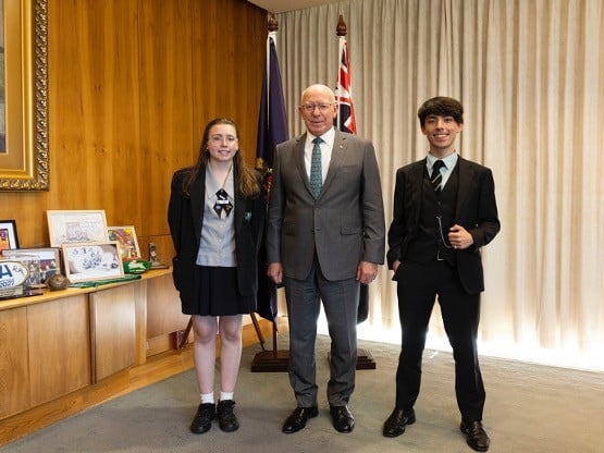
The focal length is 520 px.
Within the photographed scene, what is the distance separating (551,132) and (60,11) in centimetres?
326

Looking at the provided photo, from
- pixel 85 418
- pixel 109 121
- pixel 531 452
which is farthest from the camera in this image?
pixel 109 121

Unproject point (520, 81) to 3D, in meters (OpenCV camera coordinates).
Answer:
(1.57, -1.04, 3.67)

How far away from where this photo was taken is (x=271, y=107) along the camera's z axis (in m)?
3.61

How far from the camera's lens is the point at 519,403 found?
278cm

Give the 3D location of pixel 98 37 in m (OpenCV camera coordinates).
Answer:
(-1.29, -1.20, 3.37)

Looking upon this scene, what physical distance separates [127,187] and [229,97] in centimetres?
133

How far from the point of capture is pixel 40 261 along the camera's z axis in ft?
9.46

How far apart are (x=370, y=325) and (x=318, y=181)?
7.70 ft

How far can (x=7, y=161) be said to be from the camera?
2896mm

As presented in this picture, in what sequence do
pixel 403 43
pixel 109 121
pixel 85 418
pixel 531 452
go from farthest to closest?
pixel 403 43 > pixel 109 121 > pixel 85 418 > pixel 531 452

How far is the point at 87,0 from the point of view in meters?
3.30

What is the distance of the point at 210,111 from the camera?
4282mm

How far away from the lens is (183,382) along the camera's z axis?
320 cm

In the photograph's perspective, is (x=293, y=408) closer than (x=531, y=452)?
No

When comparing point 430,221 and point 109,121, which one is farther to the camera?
point 109,121

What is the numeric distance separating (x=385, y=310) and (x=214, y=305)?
90.0 inches

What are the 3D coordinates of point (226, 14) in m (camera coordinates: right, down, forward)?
(-0.63, -1.79, 4.43)

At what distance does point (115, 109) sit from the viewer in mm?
3504

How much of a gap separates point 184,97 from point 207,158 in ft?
5.74

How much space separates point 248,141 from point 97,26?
168 cm

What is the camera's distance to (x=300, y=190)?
2401 mm

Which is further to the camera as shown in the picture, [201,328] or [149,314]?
[149,314]
